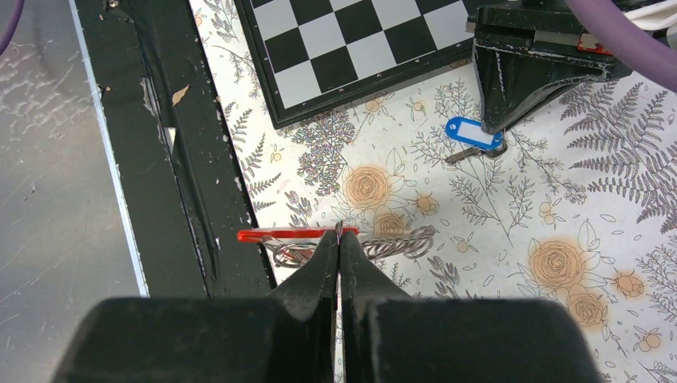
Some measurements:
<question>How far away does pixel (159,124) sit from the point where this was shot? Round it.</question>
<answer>35 cm</answer>
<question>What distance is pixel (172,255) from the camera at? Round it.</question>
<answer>33 cm</answer>
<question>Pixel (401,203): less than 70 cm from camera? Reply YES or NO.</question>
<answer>YES</answer>
